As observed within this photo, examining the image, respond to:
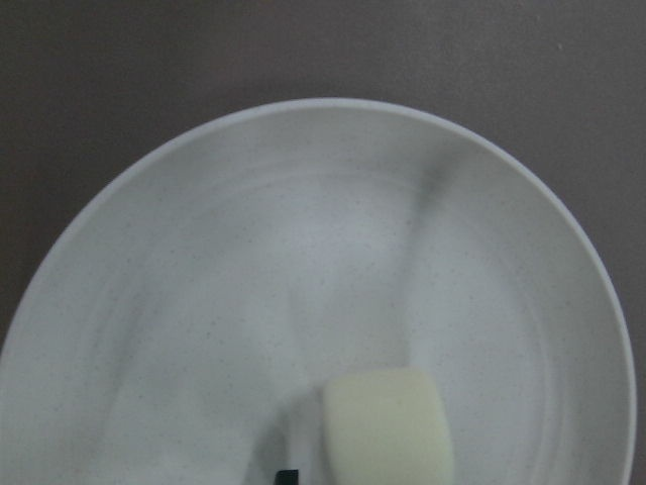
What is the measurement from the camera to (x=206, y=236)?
15.5cm

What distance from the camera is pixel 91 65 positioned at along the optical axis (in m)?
0.158

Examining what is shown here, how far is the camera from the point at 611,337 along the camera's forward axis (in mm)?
161

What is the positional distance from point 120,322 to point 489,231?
12.8cm

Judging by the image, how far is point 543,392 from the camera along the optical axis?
0.565 feet

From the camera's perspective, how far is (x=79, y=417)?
0.464ft

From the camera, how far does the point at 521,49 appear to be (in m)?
0.186

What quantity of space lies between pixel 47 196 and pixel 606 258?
211 millimetres

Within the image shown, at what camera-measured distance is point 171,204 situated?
0.144 m

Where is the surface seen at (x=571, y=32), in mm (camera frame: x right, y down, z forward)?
(101, -86, 190)

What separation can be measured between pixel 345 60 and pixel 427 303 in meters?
0.095

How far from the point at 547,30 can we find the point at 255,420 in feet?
0.613

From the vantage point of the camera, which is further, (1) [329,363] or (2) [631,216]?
(2) [631,216]

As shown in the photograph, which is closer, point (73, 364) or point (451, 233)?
point (73, 364)

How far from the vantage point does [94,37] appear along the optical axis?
0.158 meters

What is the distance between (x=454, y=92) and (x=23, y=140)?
6.04 inches

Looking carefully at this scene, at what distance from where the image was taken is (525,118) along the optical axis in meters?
0.185

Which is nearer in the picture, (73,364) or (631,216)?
(73,364)

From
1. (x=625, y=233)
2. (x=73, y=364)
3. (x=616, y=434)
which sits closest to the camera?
(x=73, y=364)

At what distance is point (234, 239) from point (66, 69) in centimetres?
8.0

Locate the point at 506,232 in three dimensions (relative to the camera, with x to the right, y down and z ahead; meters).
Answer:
(0.065, -0.004, 0.166)

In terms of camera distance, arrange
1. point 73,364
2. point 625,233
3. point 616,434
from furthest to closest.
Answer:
point 625,233 → point 616,434 → point 73,364

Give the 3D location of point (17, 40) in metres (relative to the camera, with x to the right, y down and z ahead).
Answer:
(-0.101, -0.067, 0.154)
